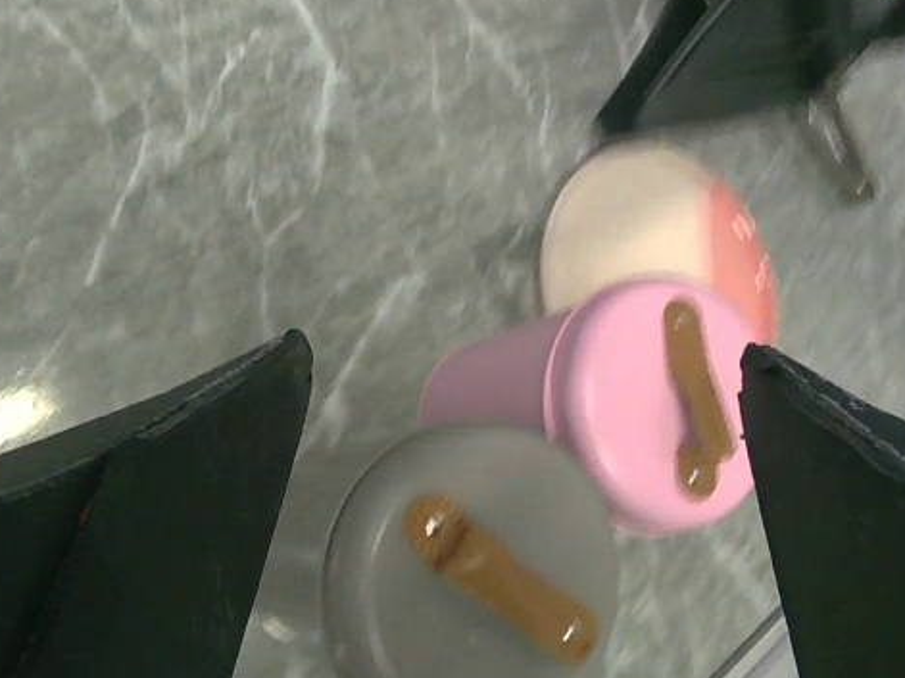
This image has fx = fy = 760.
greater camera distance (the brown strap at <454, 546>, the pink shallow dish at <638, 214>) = The pink shallow dish
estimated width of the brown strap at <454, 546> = 16 mm
